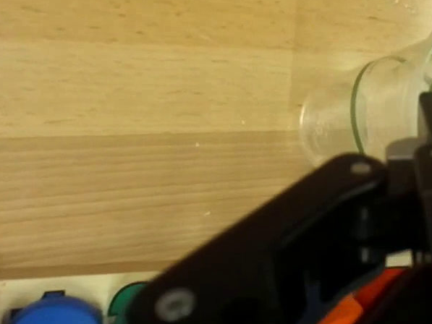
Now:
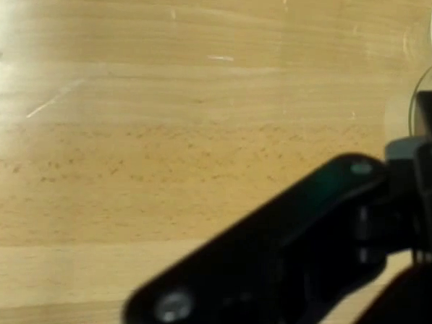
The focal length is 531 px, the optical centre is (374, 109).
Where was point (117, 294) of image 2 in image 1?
[22, 99]
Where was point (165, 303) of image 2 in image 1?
on the gripper
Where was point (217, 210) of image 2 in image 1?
out of view
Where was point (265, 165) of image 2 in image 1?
out of view
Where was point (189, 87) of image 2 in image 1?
out of view
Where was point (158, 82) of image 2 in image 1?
out of view
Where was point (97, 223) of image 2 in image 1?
out of view
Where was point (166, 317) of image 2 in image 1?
on the gripper
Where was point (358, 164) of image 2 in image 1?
on the gripper
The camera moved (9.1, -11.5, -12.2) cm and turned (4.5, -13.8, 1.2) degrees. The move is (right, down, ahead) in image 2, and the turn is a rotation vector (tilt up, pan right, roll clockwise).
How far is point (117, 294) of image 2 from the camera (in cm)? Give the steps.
In image 1: (22, 99)
Lens distortion: small
Corrected for the turn = (22, 99) rotated by (-4.5, 13.8, -1.2) degrees = (183, 145)
Parallax in y = 145 - 294 = -149 px
Pixels from centre = 145 - 109 = 36 px
Depth = (focal length * move down - pixels from centre * move ahead) / parallax = (531 * (-11.5) - 36 * (-12.2)) / (-149) = (-6106.5 - (-439.2)) / (-149) = -5667.3 / (-149) = 38.0 cm
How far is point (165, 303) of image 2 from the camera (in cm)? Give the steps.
In image 1: it moves with the camera, so can't triangulate
Estimated depth: about 7.9 cm
